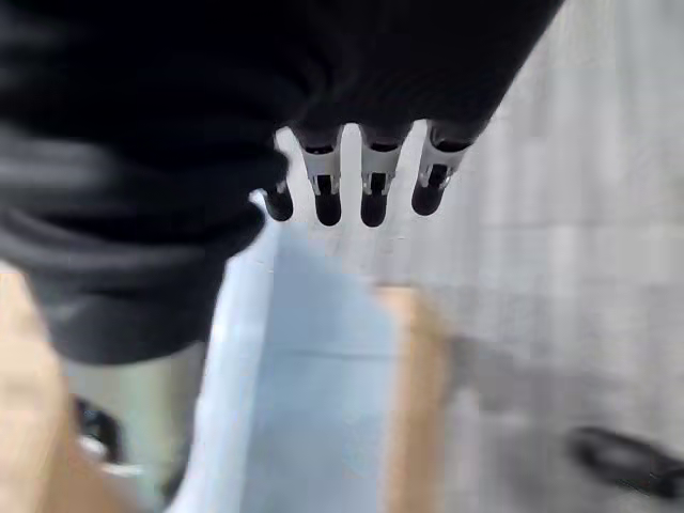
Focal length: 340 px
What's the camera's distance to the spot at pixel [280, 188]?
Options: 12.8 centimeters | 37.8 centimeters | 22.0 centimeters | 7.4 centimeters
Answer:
12.8 centimeters
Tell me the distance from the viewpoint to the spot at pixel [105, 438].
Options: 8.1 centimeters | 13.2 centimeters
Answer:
8.1 centimeters
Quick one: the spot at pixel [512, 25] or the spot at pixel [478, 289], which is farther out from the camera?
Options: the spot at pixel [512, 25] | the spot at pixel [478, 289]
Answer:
the spot at pixel [478, 289]
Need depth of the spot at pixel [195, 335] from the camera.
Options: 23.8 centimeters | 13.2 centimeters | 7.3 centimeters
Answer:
7.3 centimeters
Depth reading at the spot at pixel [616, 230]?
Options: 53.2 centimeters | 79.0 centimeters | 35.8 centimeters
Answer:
53.2 centimeters
